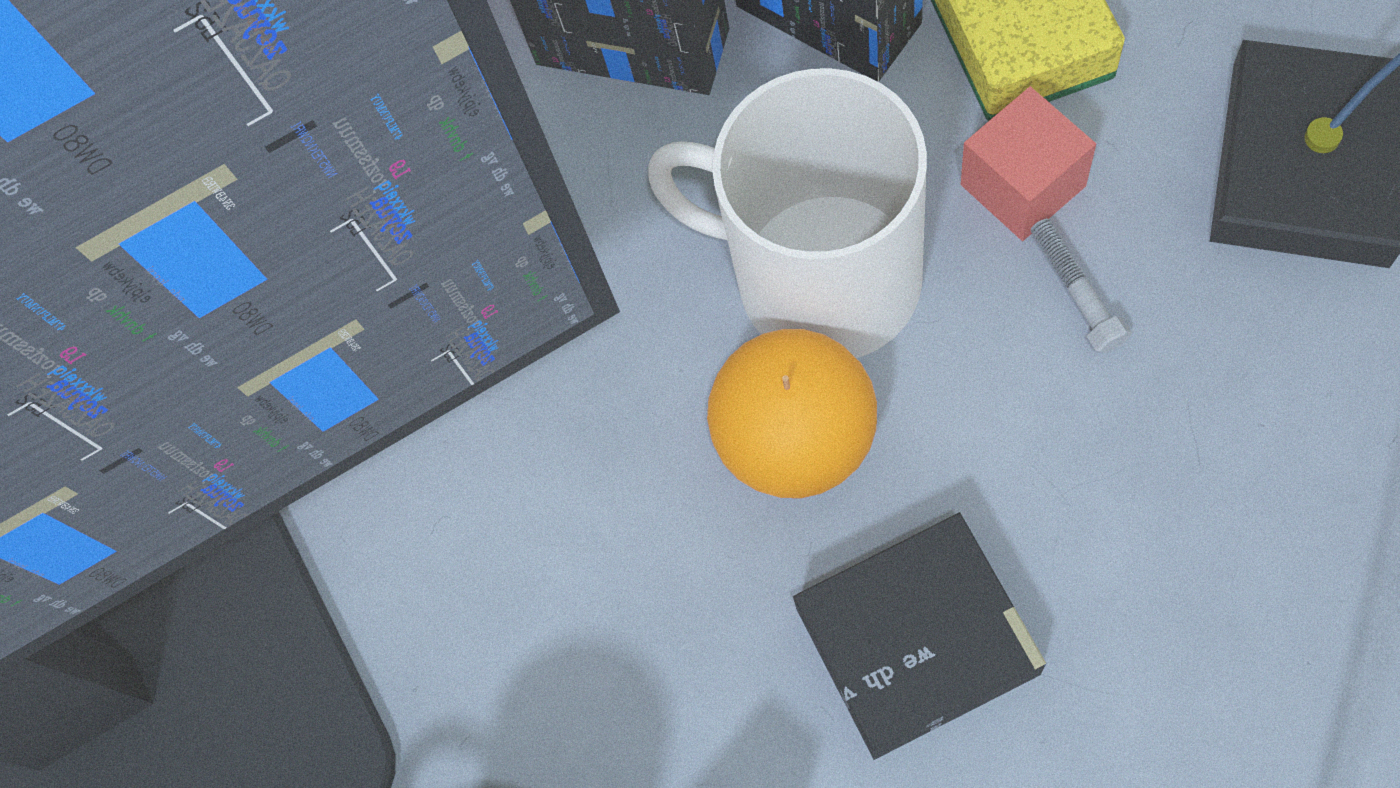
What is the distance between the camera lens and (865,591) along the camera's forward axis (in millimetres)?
636

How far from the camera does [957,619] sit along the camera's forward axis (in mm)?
628

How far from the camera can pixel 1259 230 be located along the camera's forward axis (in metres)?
0.679

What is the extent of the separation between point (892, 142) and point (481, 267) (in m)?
0.227

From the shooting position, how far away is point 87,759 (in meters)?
0.671

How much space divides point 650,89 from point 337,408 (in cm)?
30.3

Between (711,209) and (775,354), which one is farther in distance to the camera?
(711,209)

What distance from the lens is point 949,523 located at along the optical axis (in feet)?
2.105

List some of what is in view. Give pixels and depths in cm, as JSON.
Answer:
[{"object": "box", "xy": [918, 635], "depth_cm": 62.8}, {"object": "mug", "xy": [815, 196], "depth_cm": 72.5}]

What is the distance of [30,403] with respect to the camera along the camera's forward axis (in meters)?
0.426

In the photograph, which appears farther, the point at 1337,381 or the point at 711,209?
the point at 711,209

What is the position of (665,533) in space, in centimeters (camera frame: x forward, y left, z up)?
(68.5, 1.5, -6.1)

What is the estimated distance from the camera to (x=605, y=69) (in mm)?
759

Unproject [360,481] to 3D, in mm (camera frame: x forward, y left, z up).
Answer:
(710, 154, -40)

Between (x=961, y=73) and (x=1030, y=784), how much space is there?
331 millimetres

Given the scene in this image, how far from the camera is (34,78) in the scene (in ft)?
1.080

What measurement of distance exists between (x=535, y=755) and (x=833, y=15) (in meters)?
0.357

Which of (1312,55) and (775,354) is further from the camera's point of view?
(1312,55)
